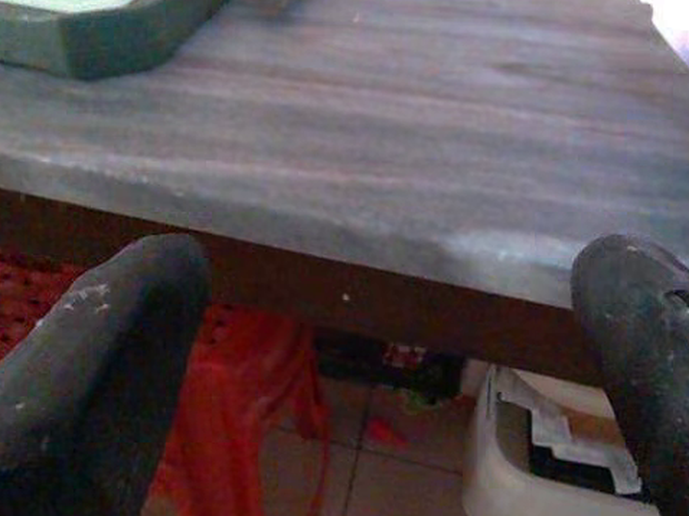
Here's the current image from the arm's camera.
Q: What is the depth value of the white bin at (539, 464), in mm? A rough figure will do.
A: 654 mm.
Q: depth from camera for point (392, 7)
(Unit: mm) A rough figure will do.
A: 272 mm.
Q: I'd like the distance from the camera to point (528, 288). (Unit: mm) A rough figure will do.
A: 160 mm.
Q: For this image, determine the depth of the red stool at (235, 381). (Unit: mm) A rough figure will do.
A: 420 mm.
